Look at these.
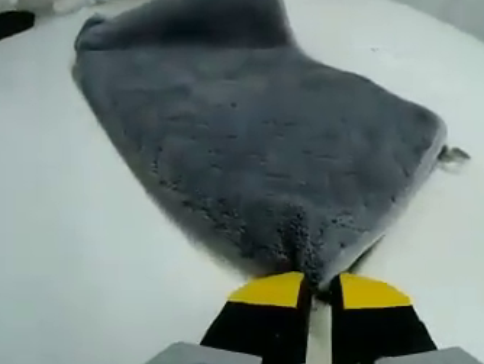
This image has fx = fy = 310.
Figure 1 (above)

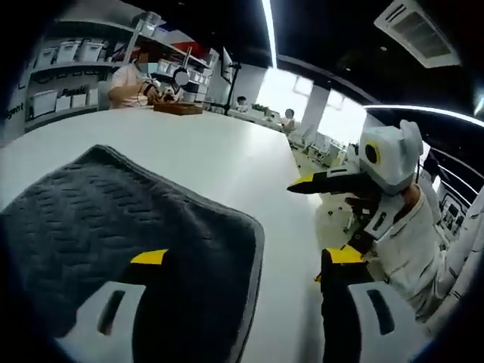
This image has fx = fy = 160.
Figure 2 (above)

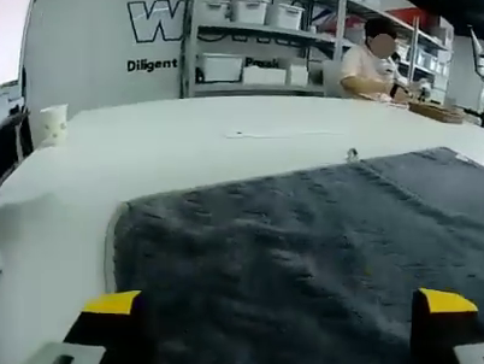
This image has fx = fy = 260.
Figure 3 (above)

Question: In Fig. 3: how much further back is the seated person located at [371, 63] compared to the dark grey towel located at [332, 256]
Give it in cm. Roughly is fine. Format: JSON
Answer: {"value_cm": 119}

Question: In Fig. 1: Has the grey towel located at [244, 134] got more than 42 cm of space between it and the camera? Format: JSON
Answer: {"value": false}

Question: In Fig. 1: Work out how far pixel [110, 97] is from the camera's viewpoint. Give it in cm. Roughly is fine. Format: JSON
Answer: {"value_cm": 22}

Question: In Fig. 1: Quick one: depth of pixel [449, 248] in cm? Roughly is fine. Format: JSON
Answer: {"value_cm": 15}

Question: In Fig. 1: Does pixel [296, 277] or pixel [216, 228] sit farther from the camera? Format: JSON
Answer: {"value": "pixel [216, 228]"}

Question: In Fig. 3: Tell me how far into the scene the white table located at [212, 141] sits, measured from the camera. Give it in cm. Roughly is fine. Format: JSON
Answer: {"value_cm": 47}

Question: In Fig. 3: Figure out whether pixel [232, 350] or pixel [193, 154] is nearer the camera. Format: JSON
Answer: {"value": "pixel [232, 350]"}

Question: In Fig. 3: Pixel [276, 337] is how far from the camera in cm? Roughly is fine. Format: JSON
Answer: {"value_cm": 13}

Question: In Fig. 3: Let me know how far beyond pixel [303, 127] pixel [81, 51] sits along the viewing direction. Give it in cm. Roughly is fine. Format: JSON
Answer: {"value_cm": 133}

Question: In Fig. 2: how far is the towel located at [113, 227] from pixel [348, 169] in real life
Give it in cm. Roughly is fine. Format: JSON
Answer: {"value_cm": 32}

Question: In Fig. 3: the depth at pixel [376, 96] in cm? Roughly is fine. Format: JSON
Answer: {"value_cm": 138}

